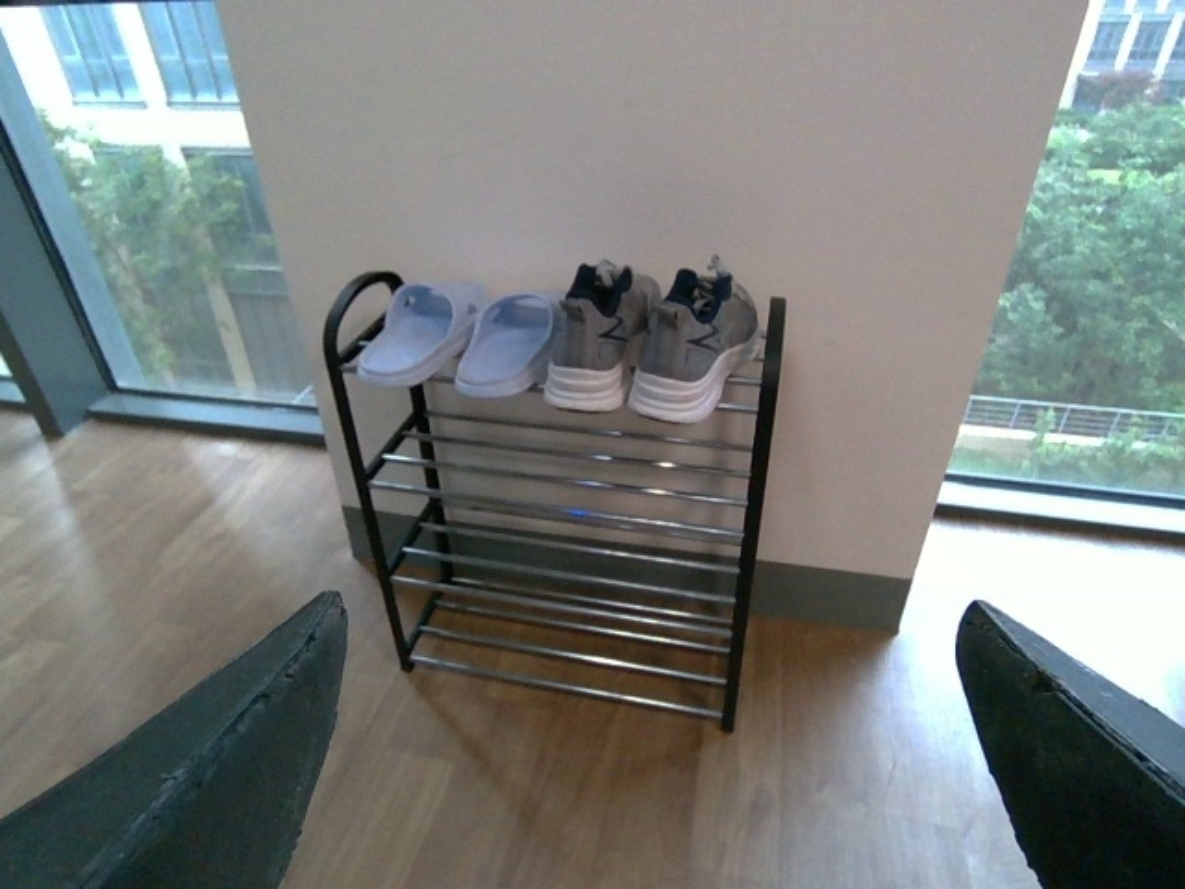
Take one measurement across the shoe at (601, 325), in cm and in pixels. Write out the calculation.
Real size ≈ 15.2 cm
Endpoints: (572, 408), (623, 267)
Apparent size = √((623 − 572)² + (408 − 267)²) = 150 px
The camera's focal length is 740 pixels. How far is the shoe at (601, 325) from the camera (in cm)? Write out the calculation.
Depth = focal length × real size / apparent size = 740 × 15.2 / 150 = 75.0 cm
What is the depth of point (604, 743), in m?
0.970
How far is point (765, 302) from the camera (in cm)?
85.9
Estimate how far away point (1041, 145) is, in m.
0.712
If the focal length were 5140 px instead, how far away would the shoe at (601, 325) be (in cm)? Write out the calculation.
Depth = focal length × real size / apparent size = 5140 × 15.2 / 150 = 520.9 cm
